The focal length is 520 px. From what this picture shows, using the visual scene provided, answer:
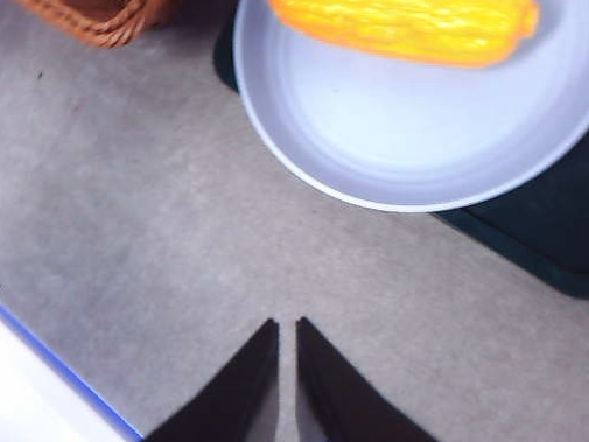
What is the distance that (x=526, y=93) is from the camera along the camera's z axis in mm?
279

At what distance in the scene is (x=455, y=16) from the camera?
0.249m

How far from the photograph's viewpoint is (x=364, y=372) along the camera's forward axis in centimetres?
29.3

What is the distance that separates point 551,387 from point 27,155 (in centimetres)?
35.8

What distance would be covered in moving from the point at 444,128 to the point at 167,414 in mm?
235

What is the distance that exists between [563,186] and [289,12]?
0.560ft

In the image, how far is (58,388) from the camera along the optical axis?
34.5 cm

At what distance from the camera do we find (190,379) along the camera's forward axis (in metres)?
0.321

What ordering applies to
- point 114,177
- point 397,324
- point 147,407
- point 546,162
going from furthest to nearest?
point 114,177
point 147,407
point 397,324
point 546,162

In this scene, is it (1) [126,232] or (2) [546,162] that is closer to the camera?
(2) [546,162]

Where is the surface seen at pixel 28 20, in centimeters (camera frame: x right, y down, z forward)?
(-19.7, -14.9, 38.3)

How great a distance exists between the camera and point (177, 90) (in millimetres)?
343

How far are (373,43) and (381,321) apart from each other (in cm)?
15.0

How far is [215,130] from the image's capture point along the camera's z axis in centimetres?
33.3

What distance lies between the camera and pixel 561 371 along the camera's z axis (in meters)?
0.267

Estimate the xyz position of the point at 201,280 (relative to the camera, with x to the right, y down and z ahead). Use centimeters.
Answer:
(-5.8, 3.7, 32.5)

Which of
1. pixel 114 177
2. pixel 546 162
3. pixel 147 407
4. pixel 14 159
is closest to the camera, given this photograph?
pixel 546 162

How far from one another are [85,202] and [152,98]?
0.274 feet

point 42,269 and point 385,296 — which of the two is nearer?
point 385,296

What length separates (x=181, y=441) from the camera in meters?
0.072

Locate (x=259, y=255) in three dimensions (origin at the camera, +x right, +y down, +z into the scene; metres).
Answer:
(-0.021, 0.021, 0.316)

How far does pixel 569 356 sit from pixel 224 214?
0.663 feet

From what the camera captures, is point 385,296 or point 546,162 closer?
point 546,162
